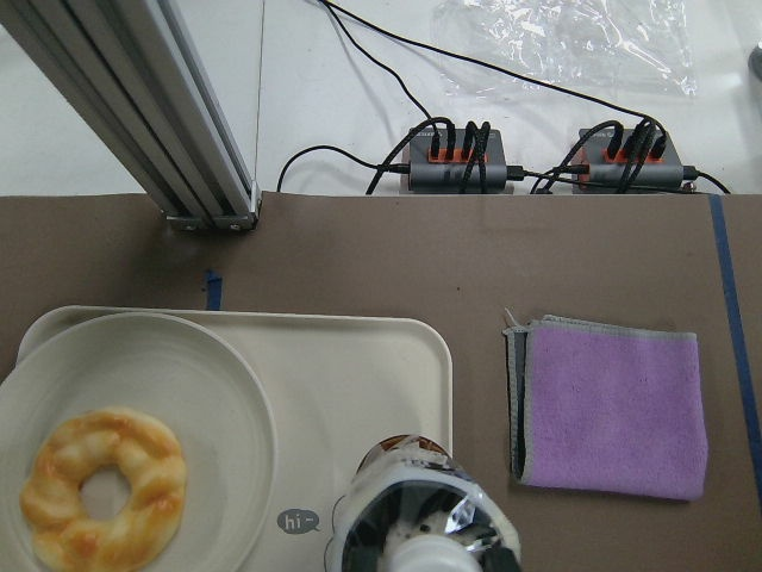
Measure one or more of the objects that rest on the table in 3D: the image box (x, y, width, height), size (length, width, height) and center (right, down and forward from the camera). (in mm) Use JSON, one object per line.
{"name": "purple cloth", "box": [517, 317, 190, 183], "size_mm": [125, 116, 22], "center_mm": [163, 85, 392]}

